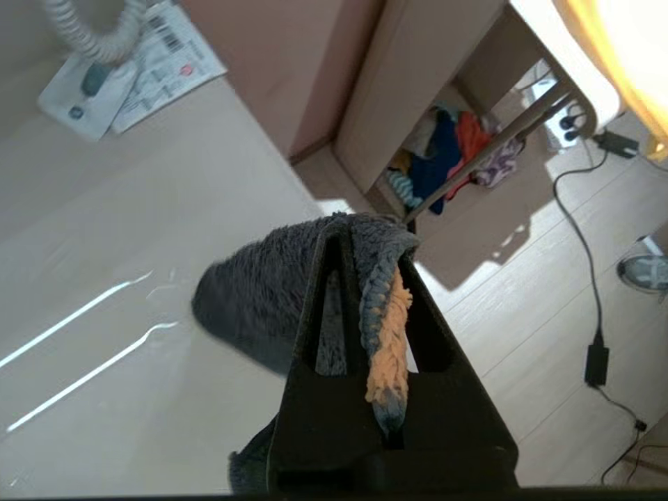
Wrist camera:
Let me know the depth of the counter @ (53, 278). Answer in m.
About 0.404 m.
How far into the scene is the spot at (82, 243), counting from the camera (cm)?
About 41.4 cm.
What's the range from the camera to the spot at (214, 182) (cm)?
About 43.9 cm.
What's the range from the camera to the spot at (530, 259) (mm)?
About 1309 mm.
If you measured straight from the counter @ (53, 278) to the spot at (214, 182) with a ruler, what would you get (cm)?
About 17.2 cm.
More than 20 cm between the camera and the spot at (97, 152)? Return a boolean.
True
